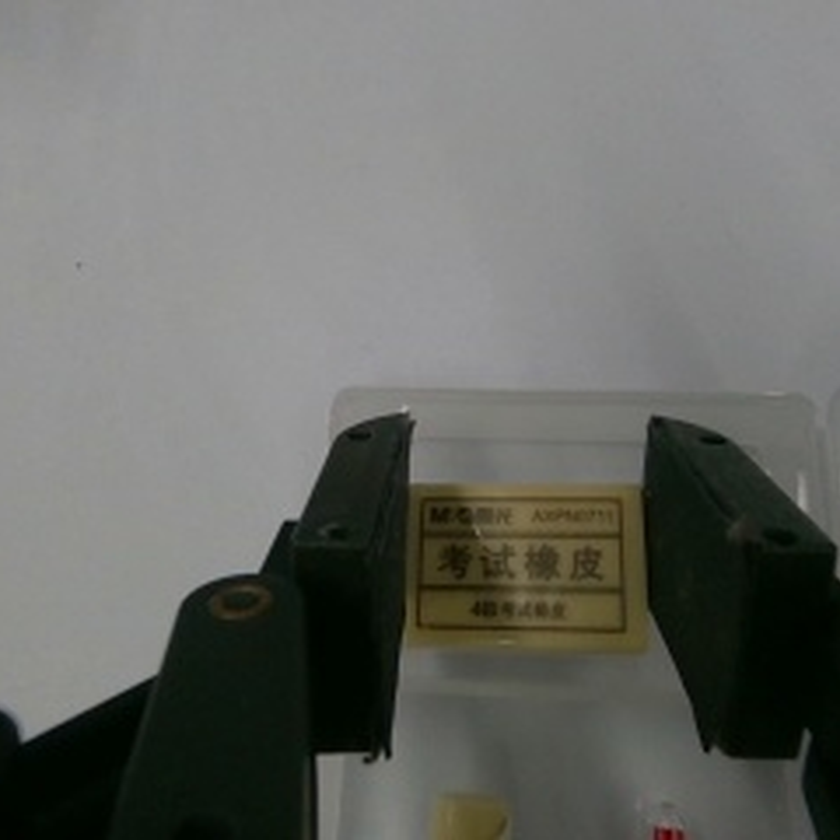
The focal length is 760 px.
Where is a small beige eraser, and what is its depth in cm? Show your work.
Location: (526, 582)
Edges: (526, 488), (526, 649)
Size in pixels = 649 - 488 = 161 px
Real size ≈ 1.8 cm
Depth = focal length * real size / size in pixels = 760 * 1.8 / 161 = 8.5 cm
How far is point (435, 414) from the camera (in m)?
0.135
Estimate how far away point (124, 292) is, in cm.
14.8
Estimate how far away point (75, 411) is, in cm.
14.1
